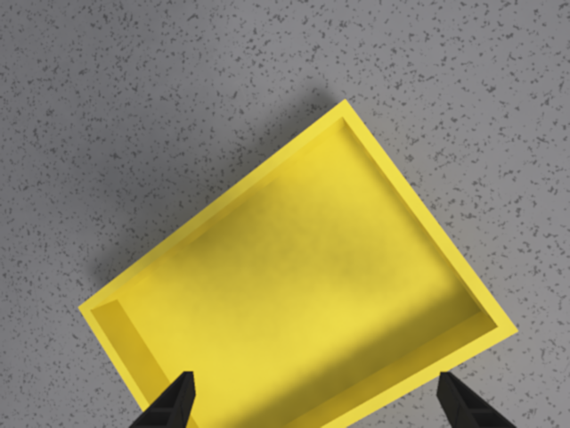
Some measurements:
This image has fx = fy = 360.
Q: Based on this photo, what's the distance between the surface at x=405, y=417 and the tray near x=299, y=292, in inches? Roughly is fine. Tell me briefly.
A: Going straight from the surface at x=405, y=417 to the tray near x=299, y=292 covers 3 in.
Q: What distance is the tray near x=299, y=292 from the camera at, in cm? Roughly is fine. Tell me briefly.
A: The tray near x=299, y=292 is at a depth of 19 cm.
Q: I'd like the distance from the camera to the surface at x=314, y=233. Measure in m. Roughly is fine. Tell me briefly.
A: The camera sees the surface at x=314, y=233 at a depth of 0.19 m.
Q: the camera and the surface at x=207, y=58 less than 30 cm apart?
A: Yes.
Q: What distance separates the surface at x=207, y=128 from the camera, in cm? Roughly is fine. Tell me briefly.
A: The range from the camera to the surface at x=207, y=128 is 20 cm.
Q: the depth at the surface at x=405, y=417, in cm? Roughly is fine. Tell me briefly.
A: The distance between the lens and the surface at x=405, y=417 is 19 cm.
